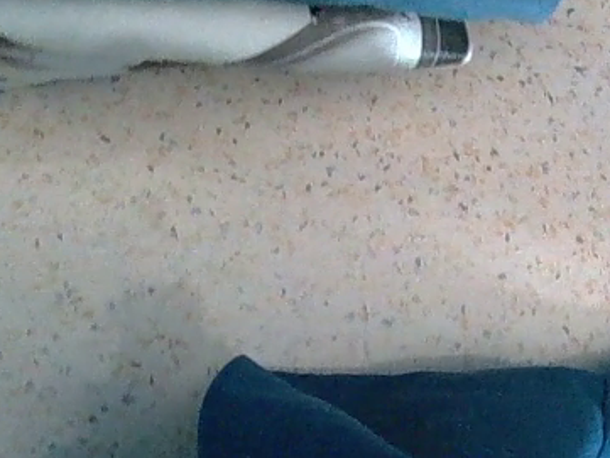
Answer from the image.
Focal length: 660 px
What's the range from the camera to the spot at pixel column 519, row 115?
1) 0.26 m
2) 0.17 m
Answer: 1)
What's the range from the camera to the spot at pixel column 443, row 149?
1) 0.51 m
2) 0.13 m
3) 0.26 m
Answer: 3)
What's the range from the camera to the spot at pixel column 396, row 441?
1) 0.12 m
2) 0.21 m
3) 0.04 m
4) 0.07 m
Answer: 2)
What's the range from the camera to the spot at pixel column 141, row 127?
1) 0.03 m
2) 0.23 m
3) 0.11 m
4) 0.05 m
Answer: 2)
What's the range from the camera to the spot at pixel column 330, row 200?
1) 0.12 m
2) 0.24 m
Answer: 2)
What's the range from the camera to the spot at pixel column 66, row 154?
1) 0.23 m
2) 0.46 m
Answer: 1)
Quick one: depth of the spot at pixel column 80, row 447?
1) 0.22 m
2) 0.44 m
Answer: 1)
